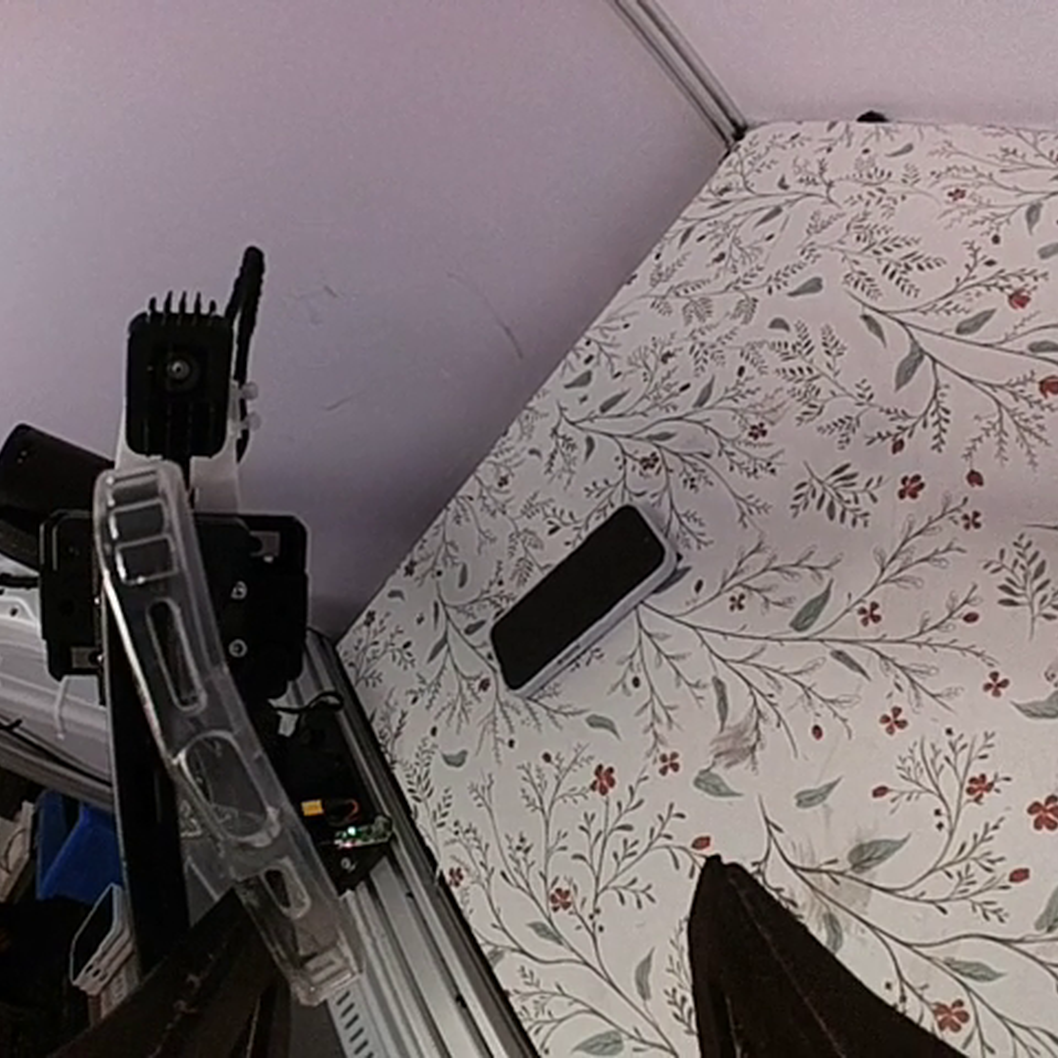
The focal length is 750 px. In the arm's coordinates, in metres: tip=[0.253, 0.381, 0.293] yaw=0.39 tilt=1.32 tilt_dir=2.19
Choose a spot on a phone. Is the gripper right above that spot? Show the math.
Phone: pixel (624, 560)
Where the gripper would land: (931, 985)
Error right in the picture ≈ -0.108 m
Error up in the picture ≈ 0.308 m
Picture right, in the arm's axes = (cos(yaw), sin(yaw)) = (cos(0.39), sin(0.39)) = (0.925, 0.380)
Picture up, in the arm's axes = (-sin(yaw), cos(yaw)) = (-0.380, 0.925)
Move = error right * picture right + error up * picture up = -0.108 * (0.925, 0.380) + 0.308 * (-0.380, 0.925) = (-0.217, 0.244) m
Target = tip + move = (0.253, 0.381) + (-0.217, 0.244) = (0.036, 0.625) m
Distance to move = sqrt((-0.217)^2 + 0.244^2) = 0.327 m
Lined up (within 0.02 m)? 0.327 >= 0.02, so no
